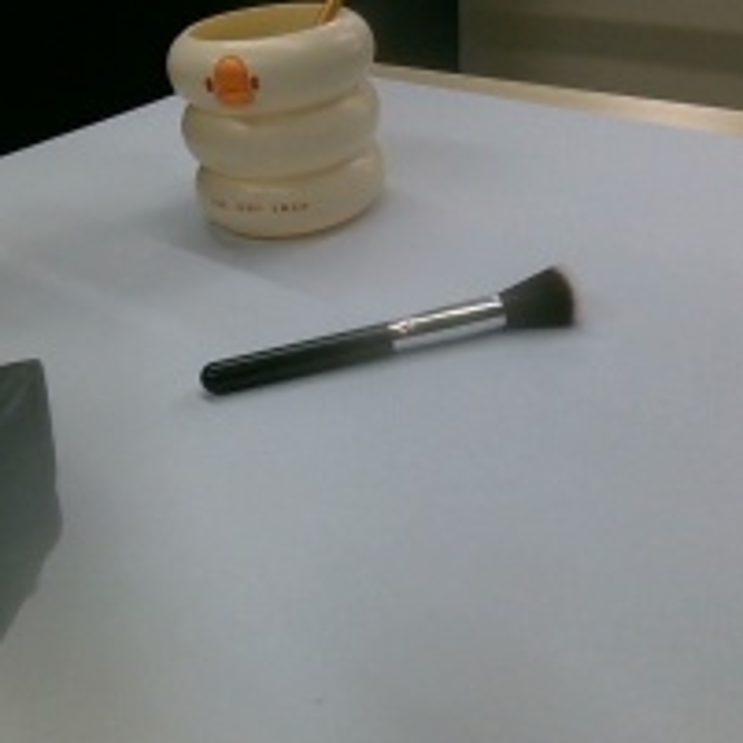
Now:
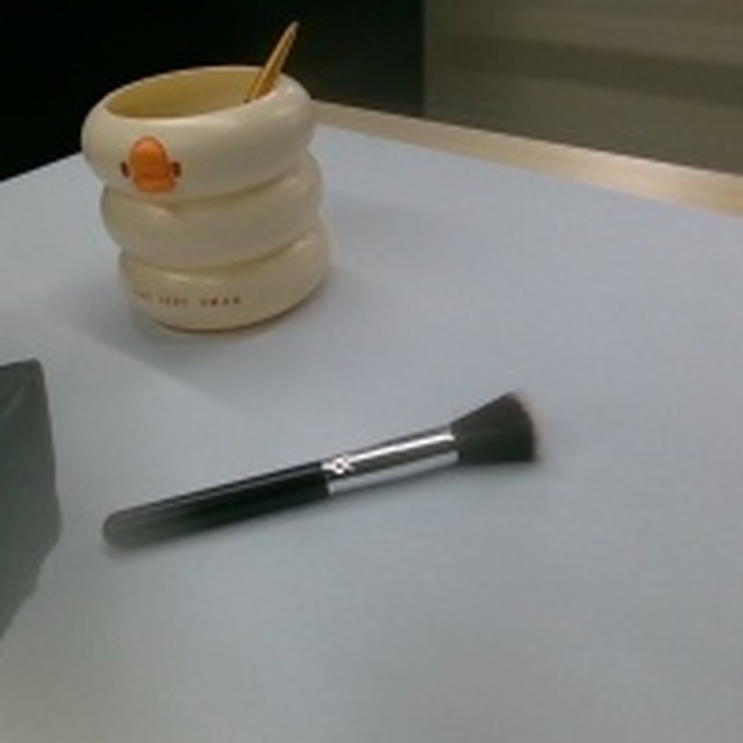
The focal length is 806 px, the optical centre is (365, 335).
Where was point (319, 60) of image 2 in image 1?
hidden
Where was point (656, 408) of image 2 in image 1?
[681, 286]
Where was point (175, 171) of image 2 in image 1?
[254, 85]
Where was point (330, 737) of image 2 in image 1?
[404, 515]
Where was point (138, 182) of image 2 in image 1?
[221, 96]
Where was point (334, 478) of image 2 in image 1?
[399, 337]
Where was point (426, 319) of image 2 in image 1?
[474, 225]
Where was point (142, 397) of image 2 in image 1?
[223, 288]
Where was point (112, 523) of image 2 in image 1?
[208, 371]
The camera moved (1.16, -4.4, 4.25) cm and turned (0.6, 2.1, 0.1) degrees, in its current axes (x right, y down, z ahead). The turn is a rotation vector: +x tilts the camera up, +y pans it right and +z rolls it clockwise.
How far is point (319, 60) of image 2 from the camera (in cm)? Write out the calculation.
Same point in image 1: hidden, so can't triangulate
Depth: about 136.2 cm
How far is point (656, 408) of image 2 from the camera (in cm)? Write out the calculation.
Same point in image 1: (681, 286)
Lens distortion: small
Corrected for the turn = (681, 286) rotated by (-0.6, -2.1, -0.1) degrees = (647, 295)
Disparity in y = 295 - 408 = -113 px
Pixels from centre = 295 - 335 = -40 px
Depth = (focal length * move down - pixels from centre * move ahead) / disparity = (806 * (-4.4) - (-40) * 4.25) / (-113) = (-3546.4 - (-170)) / (-113) = -3376.4 / (-113) = 29.9 cm
